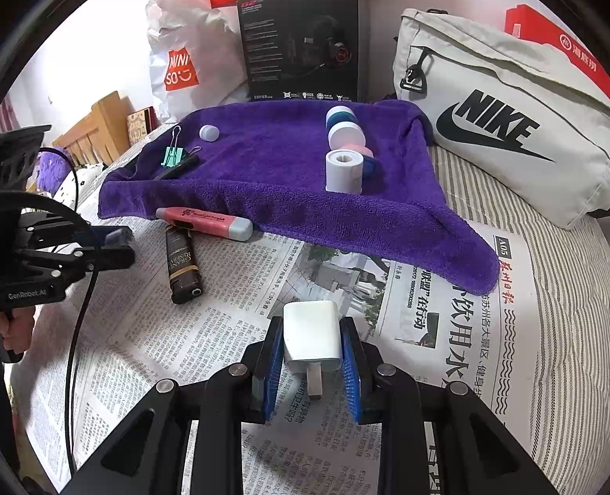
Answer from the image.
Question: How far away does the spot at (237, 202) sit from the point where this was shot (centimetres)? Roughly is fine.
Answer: 16

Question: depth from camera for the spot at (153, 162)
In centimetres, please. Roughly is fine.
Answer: 26

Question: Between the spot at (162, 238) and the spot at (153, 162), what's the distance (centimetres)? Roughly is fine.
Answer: 15

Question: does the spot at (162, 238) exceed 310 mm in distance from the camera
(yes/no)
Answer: No

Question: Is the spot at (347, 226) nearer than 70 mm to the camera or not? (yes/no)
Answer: No

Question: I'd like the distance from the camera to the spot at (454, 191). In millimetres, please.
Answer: 199

